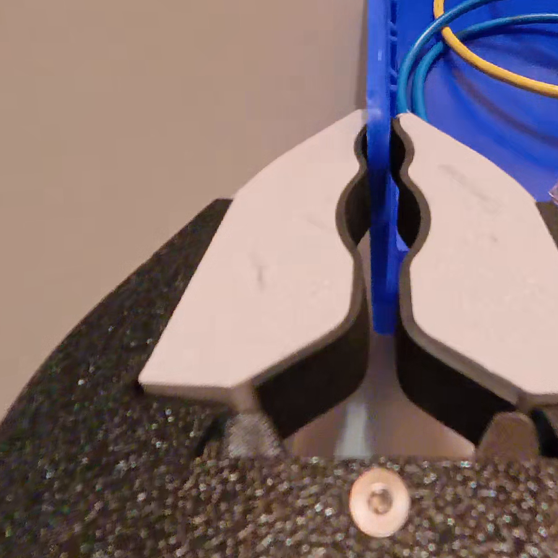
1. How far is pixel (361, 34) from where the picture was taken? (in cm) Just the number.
25.6
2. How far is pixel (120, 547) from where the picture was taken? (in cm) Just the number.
5.7
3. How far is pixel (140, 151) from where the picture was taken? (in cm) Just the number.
23.1
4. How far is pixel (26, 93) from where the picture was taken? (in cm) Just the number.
25.3
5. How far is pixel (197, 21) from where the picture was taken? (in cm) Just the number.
27.1
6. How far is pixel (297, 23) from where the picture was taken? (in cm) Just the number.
26.4
